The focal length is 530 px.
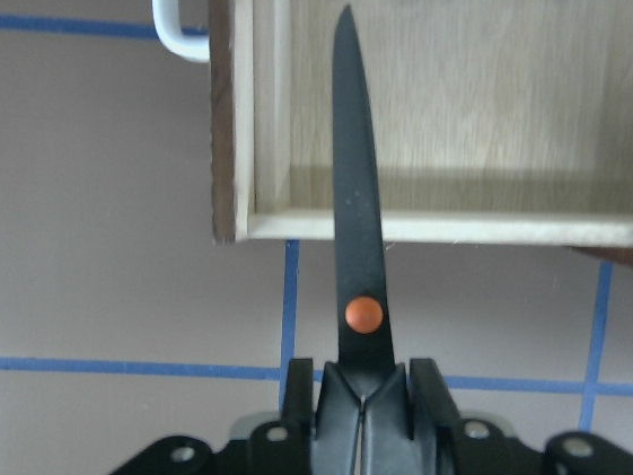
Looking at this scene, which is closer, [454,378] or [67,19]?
[67,19]

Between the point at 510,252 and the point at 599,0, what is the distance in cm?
18.2

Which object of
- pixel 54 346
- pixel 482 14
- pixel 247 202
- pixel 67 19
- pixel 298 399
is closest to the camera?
pixel 298 399

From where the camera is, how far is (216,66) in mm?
206

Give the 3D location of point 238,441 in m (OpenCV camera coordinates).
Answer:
(-0.017, 0.043, 0.112)

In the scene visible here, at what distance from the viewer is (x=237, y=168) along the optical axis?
8.48 inches

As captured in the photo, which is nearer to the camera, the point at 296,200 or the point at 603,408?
the point at 296,200

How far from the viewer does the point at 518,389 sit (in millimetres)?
409

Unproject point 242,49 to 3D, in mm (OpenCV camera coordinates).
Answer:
(-29, -74, 207)

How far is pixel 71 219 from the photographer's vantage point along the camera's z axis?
38.8 cm

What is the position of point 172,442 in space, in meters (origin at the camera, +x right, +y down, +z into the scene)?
(-0.029, 0.042, 0.107)

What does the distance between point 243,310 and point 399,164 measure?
0.180 m

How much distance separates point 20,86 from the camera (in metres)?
0.372

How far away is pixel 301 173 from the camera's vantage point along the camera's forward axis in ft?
0.905

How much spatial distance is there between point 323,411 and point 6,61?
1.173 feet

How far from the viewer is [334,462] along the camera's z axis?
0.455 feet

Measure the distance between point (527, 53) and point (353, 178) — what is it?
6.80 inches

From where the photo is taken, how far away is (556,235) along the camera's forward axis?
0.797 ft

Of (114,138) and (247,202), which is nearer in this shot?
(247,202)

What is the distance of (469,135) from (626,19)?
0.319 feet

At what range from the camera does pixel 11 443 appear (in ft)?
1.371

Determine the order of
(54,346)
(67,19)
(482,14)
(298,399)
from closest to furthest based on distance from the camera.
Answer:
(298,399), (482,14), (67,19), (54,346)

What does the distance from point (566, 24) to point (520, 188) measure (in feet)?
0.285
